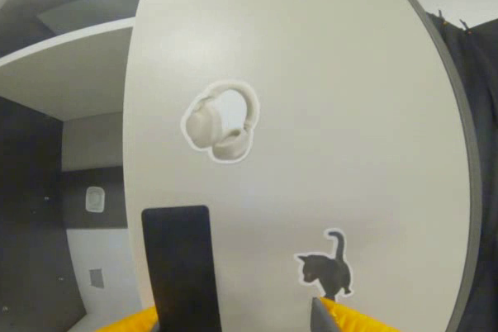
If a tool sweeps the black cat sticker at pixel [324, 267] rightward in the camera image, does the black cat sticker at pixel [324, 267] get closer to the headphone sticker at pixel [217, 137]?
A. yes
B. no
B. no
Split the photo with one vertical cut so the black cat sticker at pixel [324, 267] and the headphone sticker at pixel [217, 137] land in different parts: is the headphone sticker at pixel [217, 137] in the left or right part?
A. left
B. right
A. left
If a loop walks image rows from top to bottom, which of the black cat sticker at pixel [324, 267] or the headphone sticker at pixel [217, 137] does it hit first?
A. the headphone sticker
B. the black cat sticker
A. the headphone sticker
